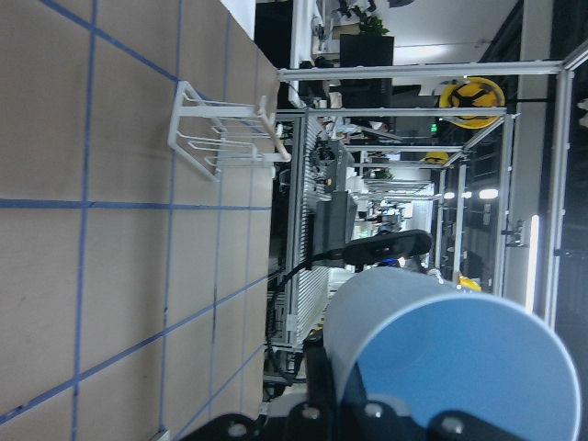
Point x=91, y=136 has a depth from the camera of 0.647 metres.
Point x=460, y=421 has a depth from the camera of 0.105 metres.
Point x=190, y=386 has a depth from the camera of 1.005 metres.
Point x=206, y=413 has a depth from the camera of 1.083 metres.
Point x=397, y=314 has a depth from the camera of 0.138 metres.
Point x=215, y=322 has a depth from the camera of 1.115 metres.
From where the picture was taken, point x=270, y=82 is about 1.418 metres away.
